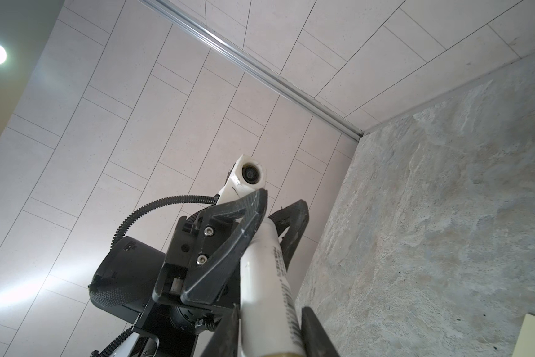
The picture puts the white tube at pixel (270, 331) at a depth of 3 inches.
